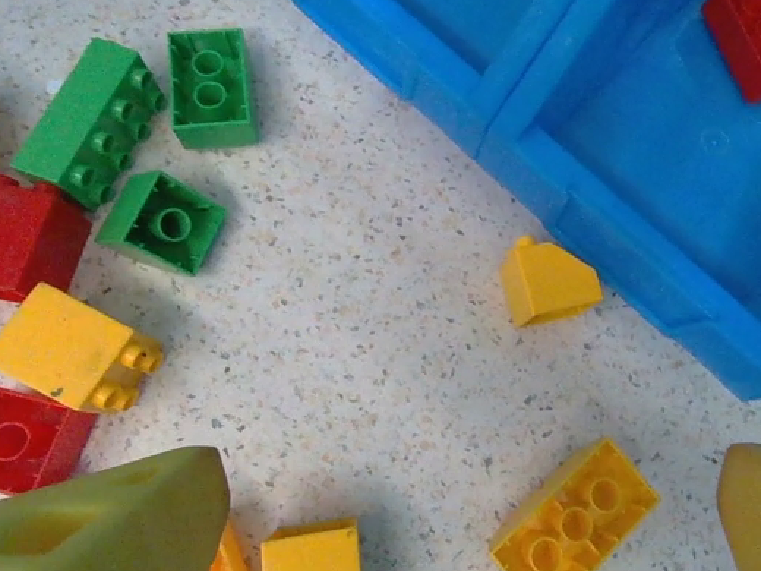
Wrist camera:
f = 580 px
If a cloth were dragged sideways across the view toward the right, which would be the final one it met, the yellow lego seen at (559, 535) or the green brick seen at (82, 142)?

the yellow lego

Suppose the square green lego seen at (212, 81) stays put and the yellow lego seen at (559, 535) gets nudged away from it. Seen from the camera, does the yellow lego seen at (559, 535) slide left or right?

right

If detections are sorted by top-left-origin y in descending order, which comes first, the yellow lego seen at (559, 535) or the green brick seen at (82, 142)?

the yellow lego

Would 'it's to the right of the square green lego seen at (212, 81)' be a correct hint for locating the green brick seen at (82, 142) in this photo?

no

